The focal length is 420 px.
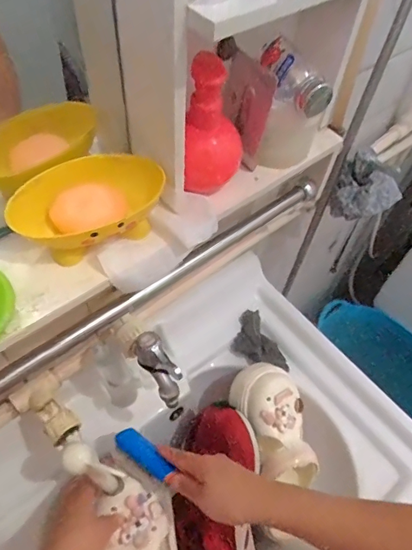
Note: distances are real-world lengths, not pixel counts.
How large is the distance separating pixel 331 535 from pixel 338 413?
0.275 meters

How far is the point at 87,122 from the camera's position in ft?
1.379

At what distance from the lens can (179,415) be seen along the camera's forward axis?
2.140ft

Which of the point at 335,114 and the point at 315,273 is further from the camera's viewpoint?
the point at 315,273

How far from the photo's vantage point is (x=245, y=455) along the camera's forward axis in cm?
56.5

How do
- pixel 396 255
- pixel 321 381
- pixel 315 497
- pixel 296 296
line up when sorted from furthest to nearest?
pixel 296 296 > pixel 396 255 > pixel 321 381 > pixel 315 497

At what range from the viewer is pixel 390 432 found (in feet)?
2.043

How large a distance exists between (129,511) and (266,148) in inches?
17.40

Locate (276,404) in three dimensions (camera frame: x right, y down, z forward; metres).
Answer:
(0.099, 0.181, 0.592)

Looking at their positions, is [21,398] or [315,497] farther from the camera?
[21,398]

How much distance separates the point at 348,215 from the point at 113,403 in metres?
0.444

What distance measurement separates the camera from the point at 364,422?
0.636m

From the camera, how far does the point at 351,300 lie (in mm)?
1325

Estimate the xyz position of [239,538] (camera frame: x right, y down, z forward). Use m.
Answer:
(0.043, 0.336, 0.538)

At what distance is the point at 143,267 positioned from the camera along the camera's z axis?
1.200 feet

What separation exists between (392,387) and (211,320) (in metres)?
0.932

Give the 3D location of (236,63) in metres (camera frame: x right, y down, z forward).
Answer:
(0.029, -0.197, 0.394)

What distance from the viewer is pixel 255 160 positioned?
0.429 metres

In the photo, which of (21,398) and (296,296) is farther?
(296,296)

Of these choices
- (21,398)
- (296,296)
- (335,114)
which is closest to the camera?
(21,398)

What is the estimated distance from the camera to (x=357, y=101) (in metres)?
0.580

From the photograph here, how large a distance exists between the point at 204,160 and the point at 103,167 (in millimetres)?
92
